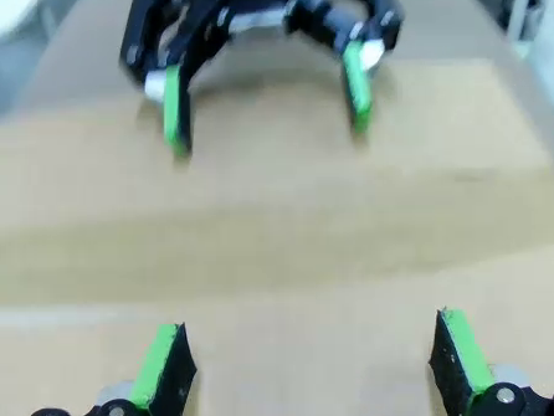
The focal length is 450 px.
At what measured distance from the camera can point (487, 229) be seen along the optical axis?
184 mm

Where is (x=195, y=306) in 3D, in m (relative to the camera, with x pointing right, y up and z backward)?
(-0.032, -0.039, -0.175)

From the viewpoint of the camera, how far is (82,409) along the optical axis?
5.87 inches

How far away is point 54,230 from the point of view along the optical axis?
206 mm

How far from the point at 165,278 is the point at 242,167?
0.226 feet

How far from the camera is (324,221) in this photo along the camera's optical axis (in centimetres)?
19.6

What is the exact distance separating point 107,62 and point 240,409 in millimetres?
459

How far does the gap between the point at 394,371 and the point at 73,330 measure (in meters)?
0.13

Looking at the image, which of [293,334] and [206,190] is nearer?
[293,334]

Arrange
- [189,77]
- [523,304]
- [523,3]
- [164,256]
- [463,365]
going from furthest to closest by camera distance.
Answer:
1. [523,3]
2. [189,77]
3. [164,256]
4. [523,304]
5. [463,365]

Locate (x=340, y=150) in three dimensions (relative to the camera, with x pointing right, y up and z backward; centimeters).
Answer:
(3.2, 2.8, -22.1)

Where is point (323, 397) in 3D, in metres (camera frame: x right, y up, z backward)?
(0.016, -0.067, -0.148)

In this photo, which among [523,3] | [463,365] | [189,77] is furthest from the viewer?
[523,3]

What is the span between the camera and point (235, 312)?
0.17 meters

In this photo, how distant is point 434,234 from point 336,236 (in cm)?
4.3

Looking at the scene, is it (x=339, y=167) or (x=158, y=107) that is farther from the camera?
(x=158, y=107)

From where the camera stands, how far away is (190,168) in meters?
0.22

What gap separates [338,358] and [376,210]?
0.231 feet

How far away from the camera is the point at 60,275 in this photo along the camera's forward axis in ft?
0.62

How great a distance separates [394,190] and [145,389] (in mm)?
141

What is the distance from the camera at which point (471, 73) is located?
0.831ft

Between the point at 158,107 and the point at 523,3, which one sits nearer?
the point at 158,107

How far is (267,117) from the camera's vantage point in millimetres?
243
